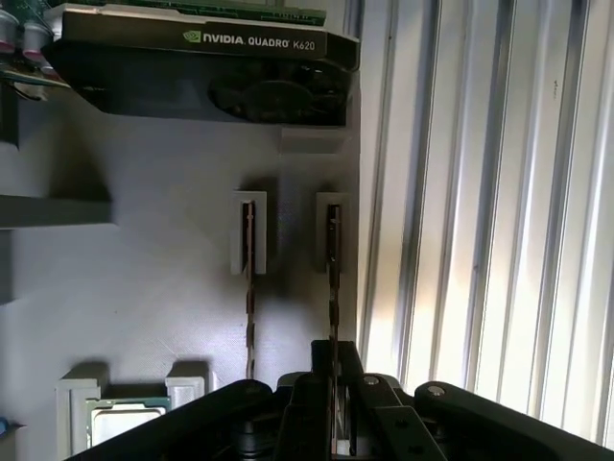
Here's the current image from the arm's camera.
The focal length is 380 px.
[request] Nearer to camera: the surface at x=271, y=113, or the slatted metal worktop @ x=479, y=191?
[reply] The surface at x=271, y=113
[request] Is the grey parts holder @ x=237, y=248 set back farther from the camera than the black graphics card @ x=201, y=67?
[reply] Yes
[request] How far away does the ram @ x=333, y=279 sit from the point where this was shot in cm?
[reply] 17.4 centimetres
